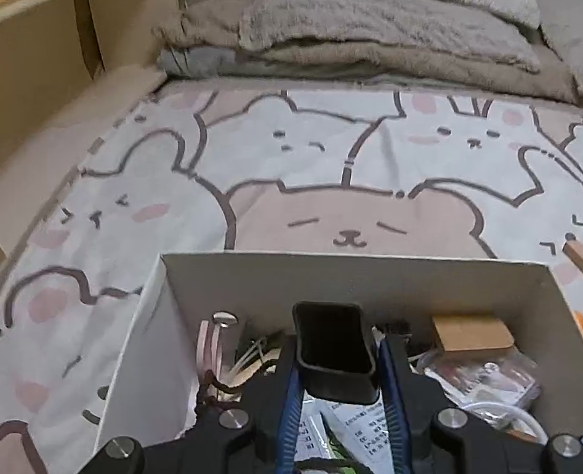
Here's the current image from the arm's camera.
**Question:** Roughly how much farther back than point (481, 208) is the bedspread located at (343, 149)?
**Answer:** 107 millimeters

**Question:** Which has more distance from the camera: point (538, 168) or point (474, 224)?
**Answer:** point (538, 168)

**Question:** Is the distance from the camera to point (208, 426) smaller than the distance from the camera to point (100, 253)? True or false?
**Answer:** true

